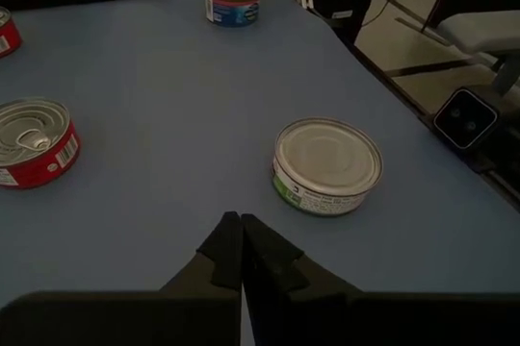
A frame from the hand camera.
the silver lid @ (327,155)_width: 83mm
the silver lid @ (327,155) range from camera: 248mm
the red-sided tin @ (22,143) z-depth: 252mm
